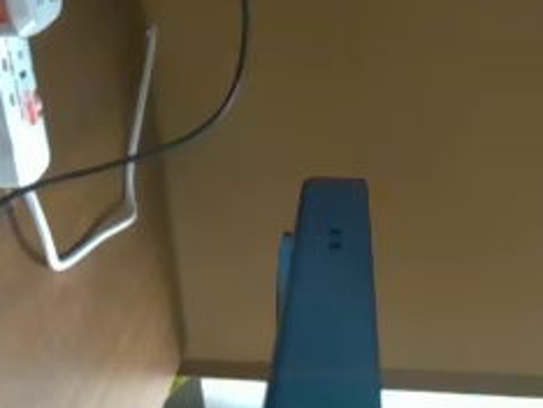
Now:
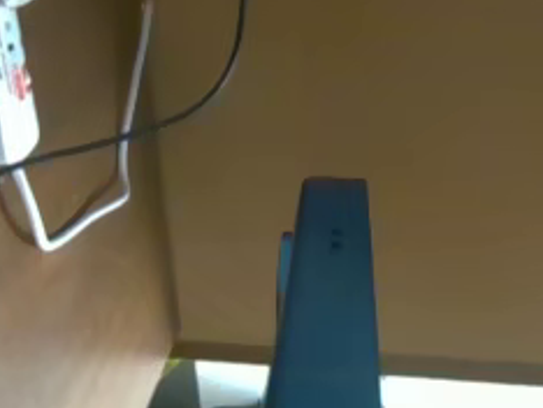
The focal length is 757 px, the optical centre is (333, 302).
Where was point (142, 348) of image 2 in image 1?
[150, 366]
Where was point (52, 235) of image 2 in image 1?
[62, 255]
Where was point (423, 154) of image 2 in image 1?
[423, 171]
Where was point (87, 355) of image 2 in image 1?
[96, 373]
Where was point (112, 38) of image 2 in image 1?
[118, 63]
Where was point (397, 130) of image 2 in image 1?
[398, 148]
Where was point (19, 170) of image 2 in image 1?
[31, 192]
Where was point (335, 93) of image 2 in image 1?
[336, 113]
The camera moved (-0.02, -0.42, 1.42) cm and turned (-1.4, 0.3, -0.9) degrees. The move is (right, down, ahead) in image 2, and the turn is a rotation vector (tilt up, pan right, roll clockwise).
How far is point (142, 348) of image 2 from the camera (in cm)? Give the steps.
In image 1: (150, 366)
Lens distortion: small
Without the rotation = (150, 366) rotated by (1.4, -0.3, 0.9) degrees = (145, 345)
Disparity in x = 145 - 142 = 3 px, too small to triangulate
Depth by eye ≈ 87.8 cm
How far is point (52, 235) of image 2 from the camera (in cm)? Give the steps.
In image 1: (62, 255)
Lens distortion: small
Without the rotation = (62, 255) rotated by (1.4, -0.3, 0.9) degrees = (58, 232)
Disparity in x = 58 - 52 = 6 px, too small to triangulate
Depth by eye ≈ 62.2 cm
